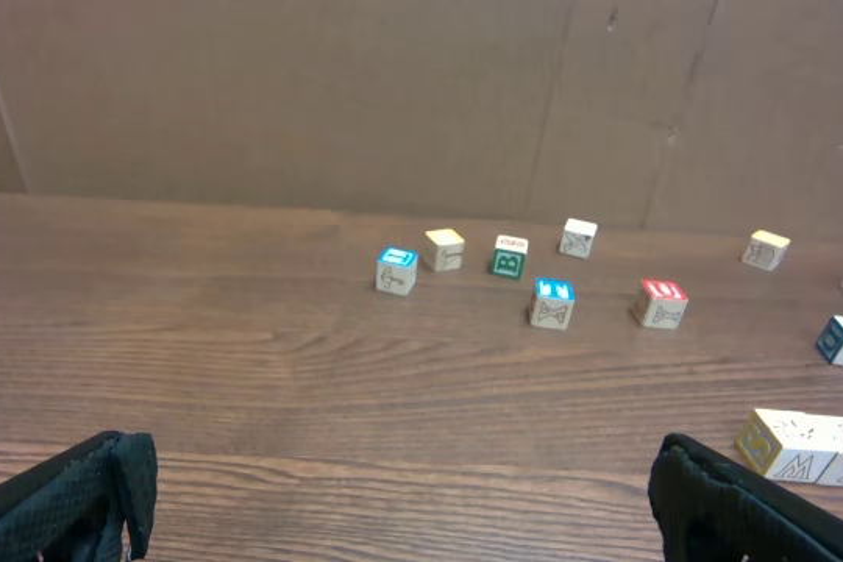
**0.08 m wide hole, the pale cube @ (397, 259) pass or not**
yes

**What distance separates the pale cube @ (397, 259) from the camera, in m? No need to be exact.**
0.45 m

